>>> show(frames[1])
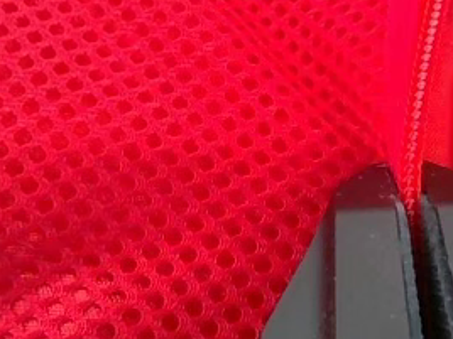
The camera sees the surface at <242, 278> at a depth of 100 millimetres.
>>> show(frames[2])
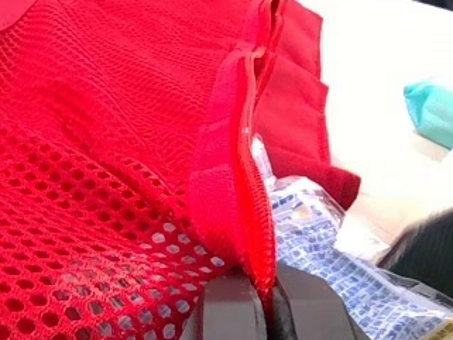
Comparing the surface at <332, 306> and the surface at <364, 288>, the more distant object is the surface at <364, 288>.
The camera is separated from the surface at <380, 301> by 109 millimetres.
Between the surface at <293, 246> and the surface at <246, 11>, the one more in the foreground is the surface at <293, 246>.
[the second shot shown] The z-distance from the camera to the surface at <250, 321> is 70 millimetres.
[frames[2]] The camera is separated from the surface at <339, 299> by 77 millimetres.
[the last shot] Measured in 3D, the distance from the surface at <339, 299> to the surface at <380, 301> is 36 millimetres.
